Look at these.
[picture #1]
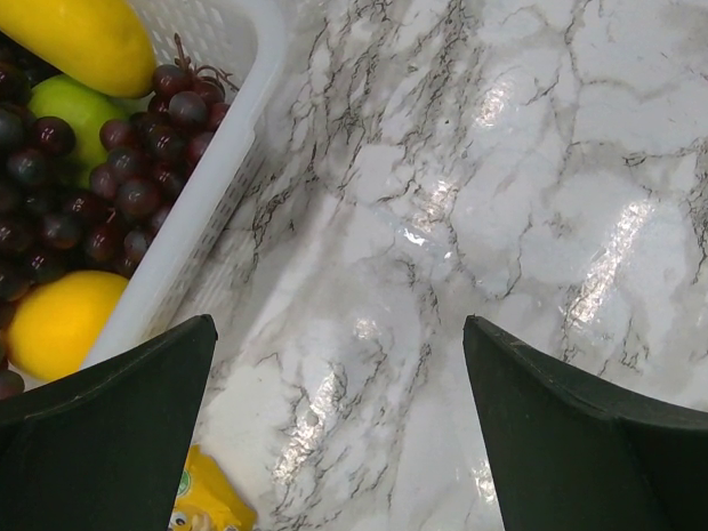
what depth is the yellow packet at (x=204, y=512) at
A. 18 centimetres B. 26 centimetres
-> B. 26 centimetres
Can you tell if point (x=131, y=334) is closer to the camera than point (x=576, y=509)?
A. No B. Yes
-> A. No
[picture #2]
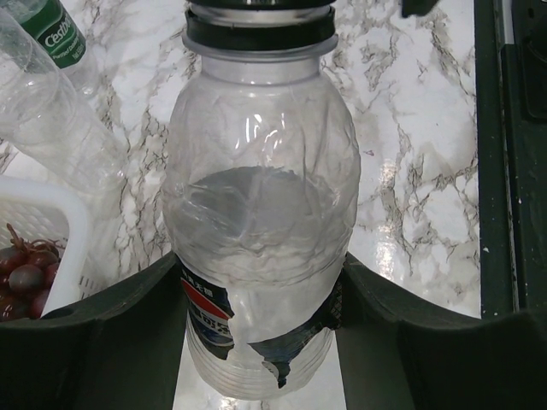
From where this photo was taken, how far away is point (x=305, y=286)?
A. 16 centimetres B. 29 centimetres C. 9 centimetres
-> C. 9 centimetres
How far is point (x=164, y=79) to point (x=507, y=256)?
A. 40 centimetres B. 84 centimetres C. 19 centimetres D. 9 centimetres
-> A. 40 centimetres
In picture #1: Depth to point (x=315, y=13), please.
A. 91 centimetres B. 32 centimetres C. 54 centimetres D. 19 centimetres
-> B. 32 centimetres
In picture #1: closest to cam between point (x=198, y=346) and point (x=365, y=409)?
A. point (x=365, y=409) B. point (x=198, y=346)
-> B. point (x=198, y=346)
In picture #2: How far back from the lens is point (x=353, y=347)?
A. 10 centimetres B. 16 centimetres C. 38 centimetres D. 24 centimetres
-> A. 10 centimetres
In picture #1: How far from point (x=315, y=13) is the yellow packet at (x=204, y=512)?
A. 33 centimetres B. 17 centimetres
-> A. 33 centimetres
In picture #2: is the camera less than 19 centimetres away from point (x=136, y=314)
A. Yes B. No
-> A. Yes
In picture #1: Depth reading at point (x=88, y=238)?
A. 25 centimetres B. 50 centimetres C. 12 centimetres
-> A. 25 centimetres
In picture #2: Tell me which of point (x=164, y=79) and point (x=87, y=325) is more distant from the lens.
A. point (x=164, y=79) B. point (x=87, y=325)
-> A. point (x=164, y=79)
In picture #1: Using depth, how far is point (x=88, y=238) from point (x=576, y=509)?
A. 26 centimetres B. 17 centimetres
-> A. 26 centimetres
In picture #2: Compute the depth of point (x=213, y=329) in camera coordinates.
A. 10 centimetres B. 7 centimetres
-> A. 10 centimetres
